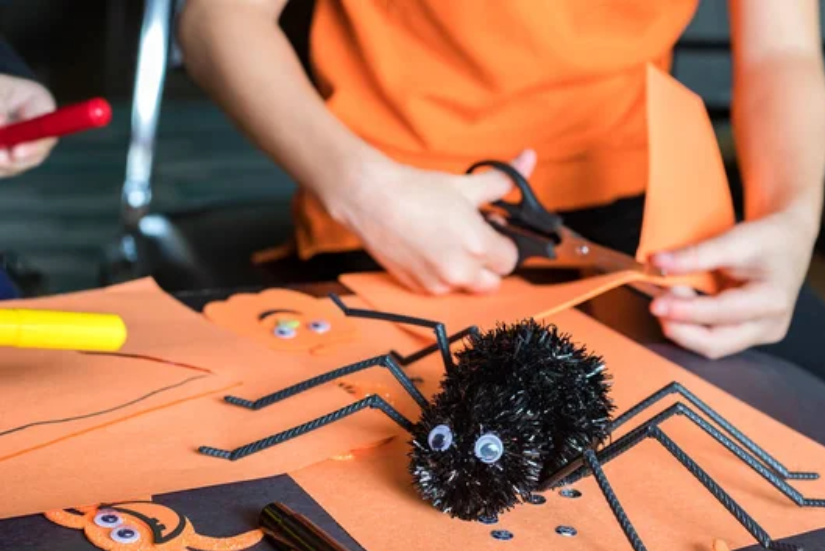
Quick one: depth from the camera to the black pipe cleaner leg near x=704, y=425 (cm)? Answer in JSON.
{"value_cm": 65.2}

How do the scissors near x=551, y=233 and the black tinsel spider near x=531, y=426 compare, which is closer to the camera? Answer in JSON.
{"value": "black tinsel spider"}

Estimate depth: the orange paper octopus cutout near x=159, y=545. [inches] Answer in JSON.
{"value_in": 22.9}

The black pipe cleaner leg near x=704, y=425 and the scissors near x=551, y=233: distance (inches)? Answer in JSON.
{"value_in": 8.3}

